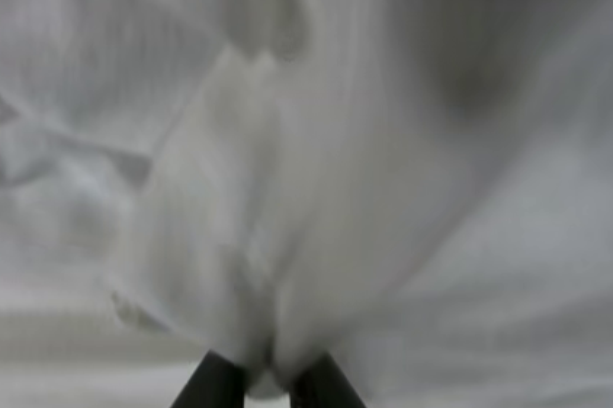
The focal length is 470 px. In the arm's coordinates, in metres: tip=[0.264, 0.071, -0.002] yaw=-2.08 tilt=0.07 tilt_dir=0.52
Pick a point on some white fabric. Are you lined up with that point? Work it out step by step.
White fabric: pixel (282, 138)
Spot straight below the gripper: (277, 325)
Error right in the image: about 0.001 m
Error up in the image: about 0.043 m
Image right, in the arm's axes = (cos(yaw), sin(yaw)) = (cos(-2.08), sin(-2.08)) = (-0.487, -0.873)
Image up, in the arm's axes = (-sin(yaw), cos(yaw)) = (0.873, -0.487)
Move = error right * image right + error up * image up = 0.001 * (-0.487, -0.873) + 0.043 * (0.873, -0.487) = (0.037, -0.022) m
New position = tip + move = (0.264, 0.071) + (0.037, -0.022) = (0.301, 0.049) m
Distance to move = sqrt(0.037^2 + (-0.022)^2) = 0.043 m
Lined up (within 0.02 m)? 0.043 >= 0.02, so no
